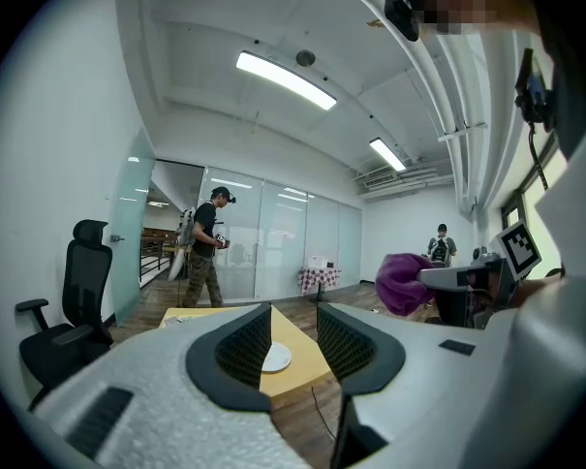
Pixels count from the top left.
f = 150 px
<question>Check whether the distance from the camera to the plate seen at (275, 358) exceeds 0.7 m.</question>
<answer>No.</answer>
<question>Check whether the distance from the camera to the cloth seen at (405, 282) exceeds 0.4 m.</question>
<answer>No.</answer>
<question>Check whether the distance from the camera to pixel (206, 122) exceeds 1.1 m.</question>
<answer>Yes.</answer>
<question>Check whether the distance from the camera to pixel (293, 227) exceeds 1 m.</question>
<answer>Yes.</answer>
